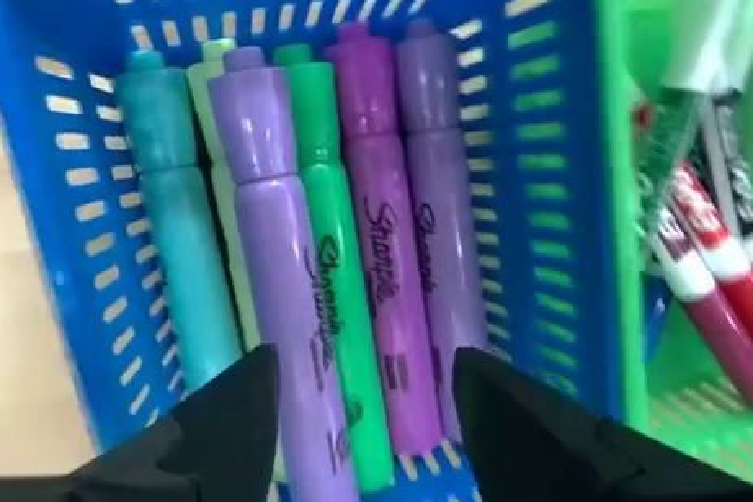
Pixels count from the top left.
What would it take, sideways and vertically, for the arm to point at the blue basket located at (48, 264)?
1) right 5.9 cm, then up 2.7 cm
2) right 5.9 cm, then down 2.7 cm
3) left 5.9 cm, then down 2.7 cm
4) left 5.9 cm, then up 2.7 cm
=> 4
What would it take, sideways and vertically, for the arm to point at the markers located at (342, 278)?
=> left 0.7 cm, then up 0.9 cm
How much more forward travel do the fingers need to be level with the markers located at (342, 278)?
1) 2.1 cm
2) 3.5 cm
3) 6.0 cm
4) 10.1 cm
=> 2
